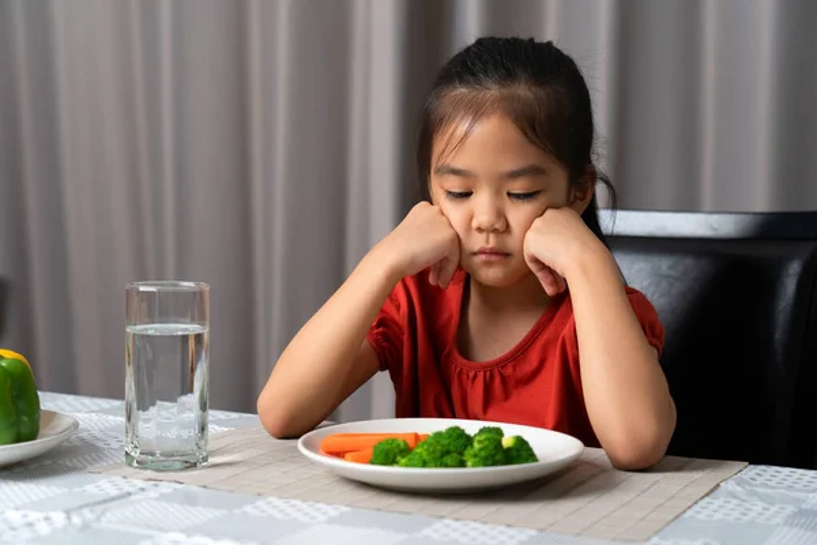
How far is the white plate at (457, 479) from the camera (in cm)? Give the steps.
Edge pixels: (297, 449), (583, 449)
Actual size ≈ 20.9 cm
Size in the image = 583 - 297 = 286 px
Focal length ≈ 1760 px
Distance from the camera = focal length · actual size / size in the image = 1760 · 20.9 / 286 = 128.6 cm
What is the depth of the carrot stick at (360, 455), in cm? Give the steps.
Edge pixels: (344, 455), (372, 455)
Actual size ≈ 2.2 cm
Size in the image = 372 - 344 = 28 px
Distance from the camera = focal length · actual size / size in the image = 1760 · 2.2 / 28 = 138.3 cm
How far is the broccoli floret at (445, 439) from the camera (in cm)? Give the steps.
Edge pixels: (418, 445), (472, 442)
Actual size ≈ 4.0 cm
Size in the image = √((472 - 418)² + (445 - 442)²) = 54 px
Distance from the camera = focal length · actual size / size in the image = 1760 · 4.0 / 54 = 130.4 cm
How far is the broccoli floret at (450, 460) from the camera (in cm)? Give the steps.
Edge pixels: (439, 460), (464, 460)
Actual size ≈ 1.9 cm
Size in the image = 464 - 439 = 25 px
Distance from the camera = focal length · actual size / size in the image = 1760 · 1.9 / 25 = 133.8 cm
